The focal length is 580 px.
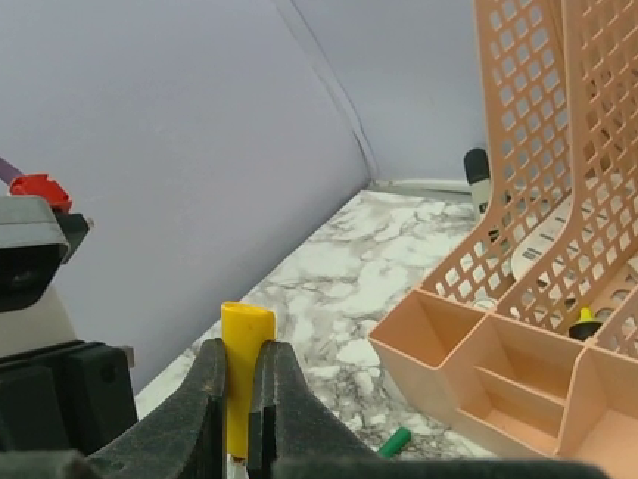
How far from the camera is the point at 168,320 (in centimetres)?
79.8

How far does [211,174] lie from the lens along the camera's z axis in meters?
0.803

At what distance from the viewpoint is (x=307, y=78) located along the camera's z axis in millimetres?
865

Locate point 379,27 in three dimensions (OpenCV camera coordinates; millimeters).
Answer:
(72, -256, 728)

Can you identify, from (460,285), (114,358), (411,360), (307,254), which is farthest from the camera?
(307,254)

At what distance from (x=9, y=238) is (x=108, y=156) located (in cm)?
57.7

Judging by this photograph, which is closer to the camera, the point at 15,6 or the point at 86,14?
the point at 15,6

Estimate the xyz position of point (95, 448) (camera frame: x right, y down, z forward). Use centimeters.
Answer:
(-8.2, 7.6, 20.1)

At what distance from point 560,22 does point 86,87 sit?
0.520m

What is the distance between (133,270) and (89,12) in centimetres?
32.1

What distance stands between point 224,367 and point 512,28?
48.7 cm

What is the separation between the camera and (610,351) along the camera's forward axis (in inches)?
14.34

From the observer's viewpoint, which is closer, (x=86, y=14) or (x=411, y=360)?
(x=411, y=360)

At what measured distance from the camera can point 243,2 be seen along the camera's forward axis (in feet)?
2.611

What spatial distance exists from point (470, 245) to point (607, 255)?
118 millimetres

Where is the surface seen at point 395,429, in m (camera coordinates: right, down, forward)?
(0.067, 0.168, 0.507)

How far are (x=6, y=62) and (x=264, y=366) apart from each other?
0.668 meters

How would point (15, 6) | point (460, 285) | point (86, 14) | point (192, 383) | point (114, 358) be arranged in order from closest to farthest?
point (192, 383)
point (114, 358)
point (460, 285)
point (15, 6)
point (86, 14)

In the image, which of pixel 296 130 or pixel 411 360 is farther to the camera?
pixel 296 130

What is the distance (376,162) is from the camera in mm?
932

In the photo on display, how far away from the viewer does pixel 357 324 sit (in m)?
0.652

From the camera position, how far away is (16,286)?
197 millimetres

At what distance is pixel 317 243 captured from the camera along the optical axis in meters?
0.846
